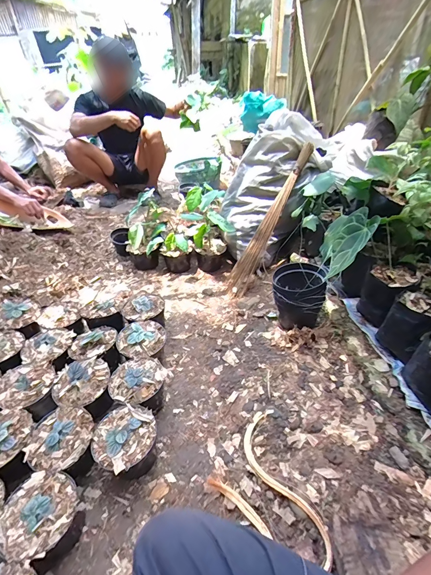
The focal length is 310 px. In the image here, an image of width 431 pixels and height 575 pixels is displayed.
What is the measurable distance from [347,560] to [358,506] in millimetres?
98

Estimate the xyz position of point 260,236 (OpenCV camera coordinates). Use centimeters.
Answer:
(18.8, -21.1, 128.6)

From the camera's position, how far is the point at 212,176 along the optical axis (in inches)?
82.02

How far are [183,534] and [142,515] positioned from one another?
31.5 centimetres

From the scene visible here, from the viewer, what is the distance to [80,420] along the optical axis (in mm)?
739

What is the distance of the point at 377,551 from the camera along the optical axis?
56.8cm

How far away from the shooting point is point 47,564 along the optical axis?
0.60 m

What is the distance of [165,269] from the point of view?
1489 millimetres

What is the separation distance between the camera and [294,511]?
669 mm

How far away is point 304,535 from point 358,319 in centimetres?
65.9

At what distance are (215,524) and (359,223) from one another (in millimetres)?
797

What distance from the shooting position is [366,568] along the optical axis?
1.800 feet

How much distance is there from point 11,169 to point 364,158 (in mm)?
2052

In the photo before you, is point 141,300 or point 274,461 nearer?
point 274,461

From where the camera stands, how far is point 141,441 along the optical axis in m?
0.70

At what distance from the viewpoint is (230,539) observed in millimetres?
429

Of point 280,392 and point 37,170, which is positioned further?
point 37,170

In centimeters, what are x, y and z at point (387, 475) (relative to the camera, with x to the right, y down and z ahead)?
(39.5, 43.3, 71.2)

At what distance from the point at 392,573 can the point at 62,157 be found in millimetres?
2564

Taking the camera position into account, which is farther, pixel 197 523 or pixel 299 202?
pixel 299 202

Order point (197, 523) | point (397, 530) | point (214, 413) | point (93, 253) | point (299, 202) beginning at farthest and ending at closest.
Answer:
1. point (93, 253)
2. point (299, 202)
3. point (214, 413)
4. point (397, 530)
5. point (197, 523)

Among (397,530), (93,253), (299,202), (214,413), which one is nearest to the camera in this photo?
(397,530)

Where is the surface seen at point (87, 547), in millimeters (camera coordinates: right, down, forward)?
(-263, 534, 636)
